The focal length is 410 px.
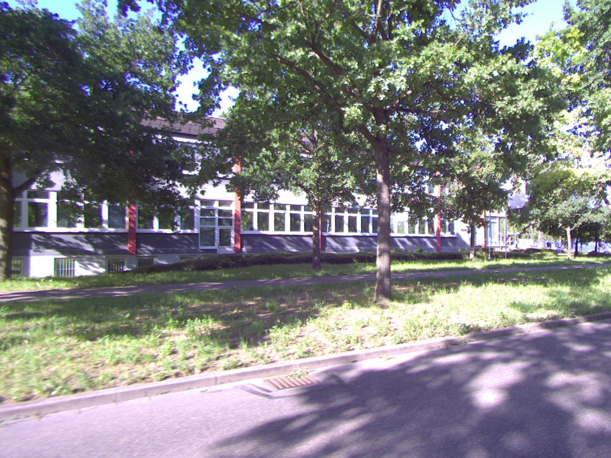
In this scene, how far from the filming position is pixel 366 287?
1093 centimetres

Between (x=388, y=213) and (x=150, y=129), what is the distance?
10.1 meters

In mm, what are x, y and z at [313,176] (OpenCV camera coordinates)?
(414, -2432, 19650)

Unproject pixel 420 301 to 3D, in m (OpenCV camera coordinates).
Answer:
(2.65, 1.61, 9.14)

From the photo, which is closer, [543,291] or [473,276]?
[543,291]

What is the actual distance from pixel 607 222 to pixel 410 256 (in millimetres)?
20840

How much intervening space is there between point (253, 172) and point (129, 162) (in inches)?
204

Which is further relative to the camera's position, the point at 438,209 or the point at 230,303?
the point at 438,209

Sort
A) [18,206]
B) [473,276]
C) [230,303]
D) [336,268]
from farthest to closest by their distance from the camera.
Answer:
1. [18,206]
2. [336,268]
3. [473,276]
4. [230,303]

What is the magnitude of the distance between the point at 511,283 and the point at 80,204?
708 inches

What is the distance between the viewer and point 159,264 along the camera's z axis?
19.5 metres

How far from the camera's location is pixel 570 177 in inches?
573

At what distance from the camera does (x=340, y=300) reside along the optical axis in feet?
29.3

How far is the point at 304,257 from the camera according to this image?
2361 centimetres

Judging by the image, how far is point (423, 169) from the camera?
42.0 feet

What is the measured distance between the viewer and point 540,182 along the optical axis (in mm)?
15192

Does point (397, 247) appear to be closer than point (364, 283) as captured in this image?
No

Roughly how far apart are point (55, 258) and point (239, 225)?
9.75 m

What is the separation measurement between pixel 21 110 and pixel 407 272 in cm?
1420

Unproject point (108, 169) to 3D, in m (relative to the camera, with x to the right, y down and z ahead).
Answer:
(-5.81, -1.69, 12.47)

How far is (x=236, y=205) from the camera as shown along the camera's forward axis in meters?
25.9

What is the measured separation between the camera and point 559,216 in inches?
1285

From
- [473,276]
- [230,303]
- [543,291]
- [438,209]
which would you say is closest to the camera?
[230,303]
